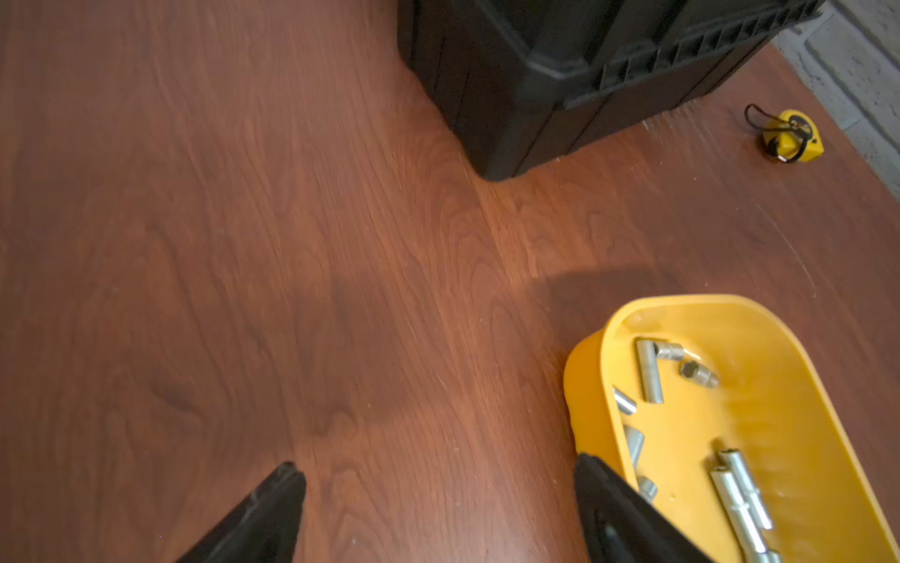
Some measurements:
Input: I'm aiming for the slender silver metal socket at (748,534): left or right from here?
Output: Right
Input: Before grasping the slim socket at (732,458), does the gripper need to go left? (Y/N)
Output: N
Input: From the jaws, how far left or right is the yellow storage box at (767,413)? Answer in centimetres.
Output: 24.8 centimetres to the right
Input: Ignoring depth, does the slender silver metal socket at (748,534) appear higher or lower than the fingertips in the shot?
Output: Lower
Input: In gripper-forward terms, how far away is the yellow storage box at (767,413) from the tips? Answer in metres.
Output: Approx. 0.112 metres
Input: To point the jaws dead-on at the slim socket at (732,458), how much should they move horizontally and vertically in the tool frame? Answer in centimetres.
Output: 21.8 centimetres to the right / 12.8 centimetres down
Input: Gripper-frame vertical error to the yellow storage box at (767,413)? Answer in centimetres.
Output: 10.3 centimetres down
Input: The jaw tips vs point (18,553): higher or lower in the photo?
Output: Higher
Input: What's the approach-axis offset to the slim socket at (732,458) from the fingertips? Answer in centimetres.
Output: Approx. 9.4 centimetres
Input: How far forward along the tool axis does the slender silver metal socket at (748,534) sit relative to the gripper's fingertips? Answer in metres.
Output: Approx. 0.061 metres
